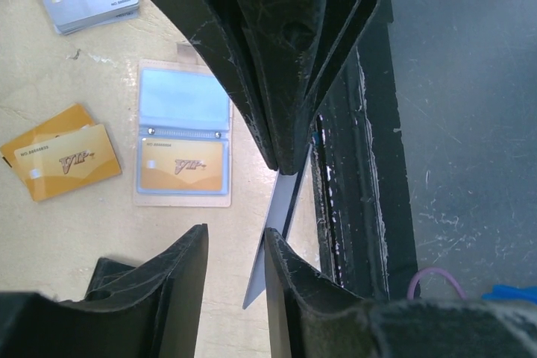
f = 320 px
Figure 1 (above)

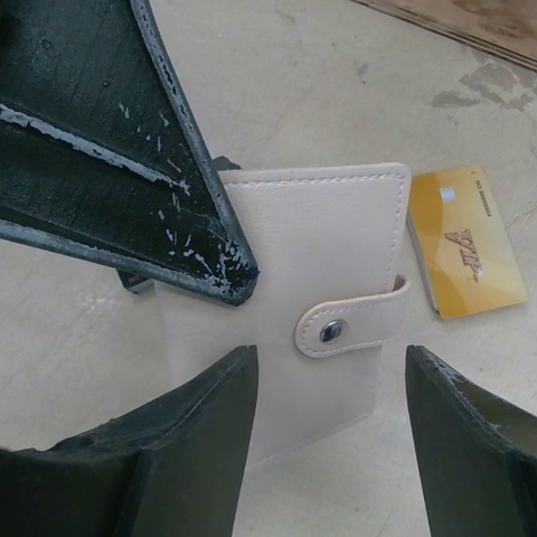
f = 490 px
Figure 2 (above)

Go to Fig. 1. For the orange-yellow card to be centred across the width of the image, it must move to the right.
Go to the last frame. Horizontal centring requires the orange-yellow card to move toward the left.
